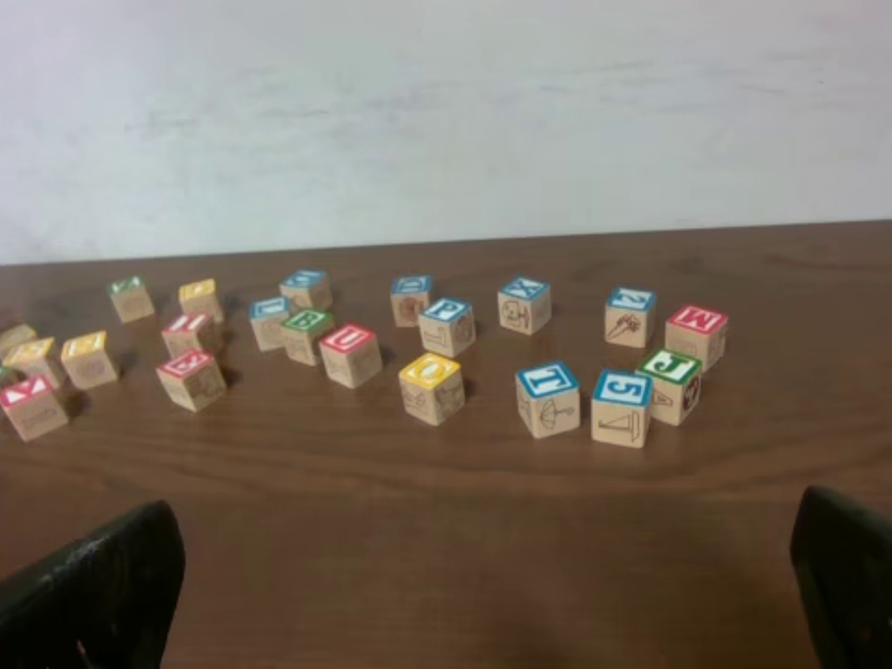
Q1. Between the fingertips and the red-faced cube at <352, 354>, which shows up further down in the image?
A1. the fingertips

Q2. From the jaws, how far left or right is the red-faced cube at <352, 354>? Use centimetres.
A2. 8.6 left

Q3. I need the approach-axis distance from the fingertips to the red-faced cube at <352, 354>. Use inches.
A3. 11.6

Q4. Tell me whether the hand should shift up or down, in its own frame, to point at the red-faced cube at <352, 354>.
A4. down

